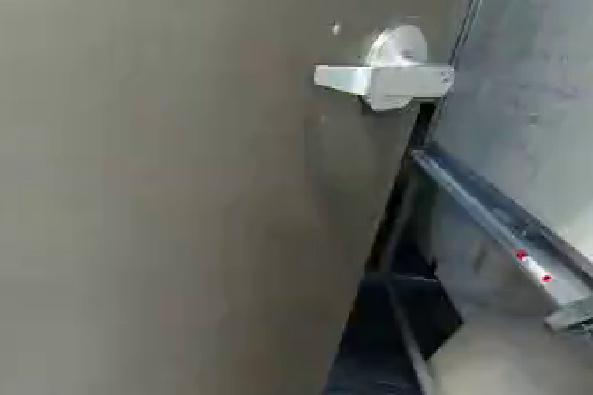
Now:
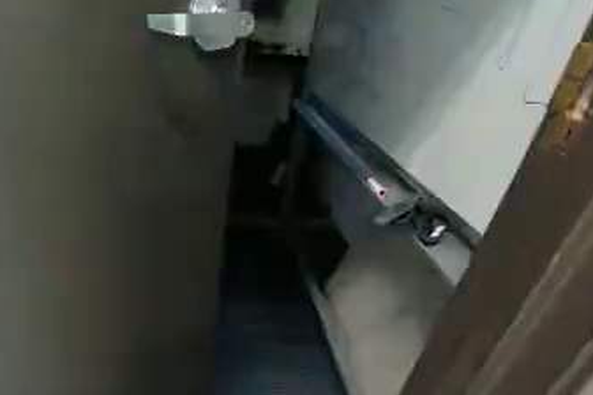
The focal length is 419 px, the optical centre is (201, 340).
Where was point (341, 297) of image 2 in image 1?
[454, 380]
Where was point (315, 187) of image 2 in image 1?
[418, 241]
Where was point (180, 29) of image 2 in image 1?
[358, 87]
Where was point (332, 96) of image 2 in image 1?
[463, 149]
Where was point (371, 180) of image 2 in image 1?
[529, 260]
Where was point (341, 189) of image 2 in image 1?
[453, 248]
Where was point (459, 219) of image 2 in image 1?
out of view
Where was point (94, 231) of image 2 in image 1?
[202, 319]
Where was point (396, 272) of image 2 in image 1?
[536, 365]
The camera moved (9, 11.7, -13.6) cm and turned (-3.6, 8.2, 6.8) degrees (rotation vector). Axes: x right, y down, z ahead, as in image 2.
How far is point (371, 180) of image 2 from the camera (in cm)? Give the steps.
Match in image 1: (529, 260)
Lens distortion: small
Without the rotation = (529, 260) rotated by (3.6, -8.2, -6.8) degrees = (434, 209)
Parallax in x = 434 − 371 = 63 px
Pixels from centre = 434 − 201 = 233 px
Depth = (focal length × move right − pixels from centre × move ahead) / parallax = (419 × 9 − 233 × (-13.6)) / 63 = (3771 − (-3168.8)) / 63 = 6939.8 / 63 = 110.2 cm
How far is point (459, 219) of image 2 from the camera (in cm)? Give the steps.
Match in image 1: out of view, so can't triangulate
Estimated depth ≈ 81.5 cm
